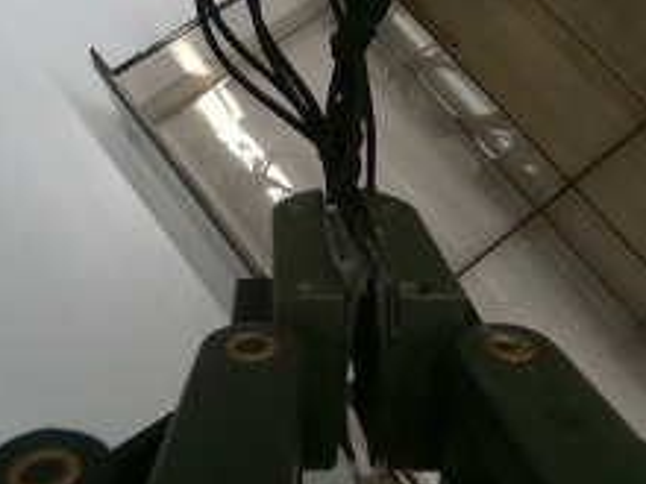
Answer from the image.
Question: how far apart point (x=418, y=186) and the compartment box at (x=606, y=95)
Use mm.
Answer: 56 mm

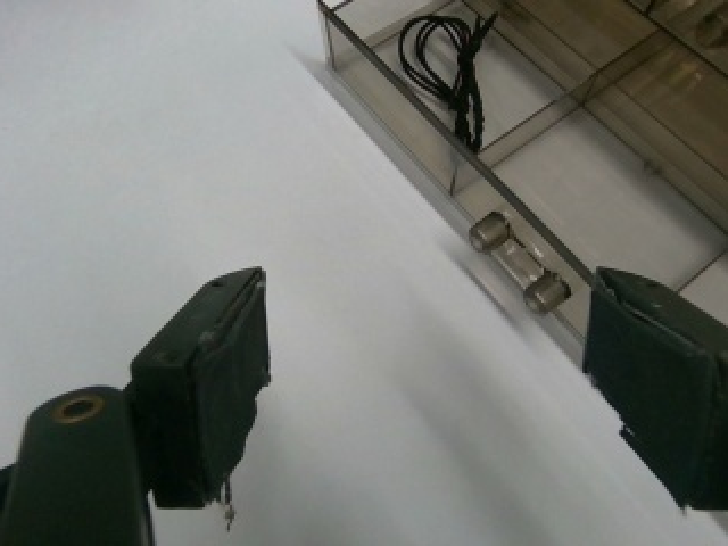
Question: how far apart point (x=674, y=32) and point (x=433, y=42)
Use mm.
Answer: 90 mm

